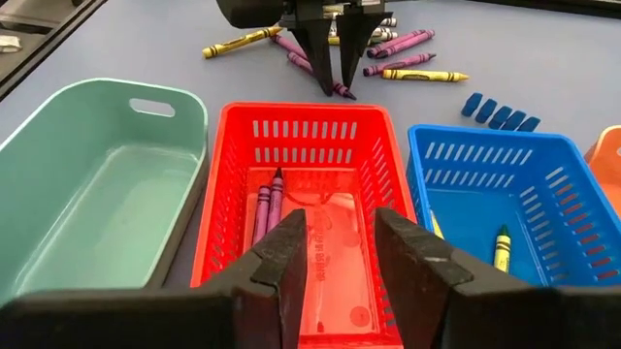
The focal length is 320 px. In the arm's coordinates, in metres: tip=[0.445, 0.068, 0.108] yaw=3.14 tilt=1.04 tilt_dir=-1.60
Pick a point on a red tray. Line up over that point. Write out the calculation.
Red tray: pixel (302, 166)
Where the gripper would land: (318, 312)
Error right in the picture ≈ -0.012 m
Error up in the picture ≈ 0.107 m
Picture right, in the arm's axes = (cos(yaw), sin(yaw)) = (cos(3.14), sin(3.14)) = (-1.000, 0.002)
Picture up, in the arm's axes = (-sin(yaw), cos(yaw)) = (-0.002, -1.000)
Move = error right × picture right + error up × picture up = -0.012 × (-1.000, 0.002) + 0.107 × (-0.002, -1.000) = (0.012, -0.107) m
Target = tip + move = (0.445, 0.068) + (0.012, -0.107) = (0.457, -0.039) m
Distance to move = √(0.012² + (-0.107)²) = 0.108 m
Lined up before the move (within 0.02 m)? 0.108 ≥ 0.02, so no
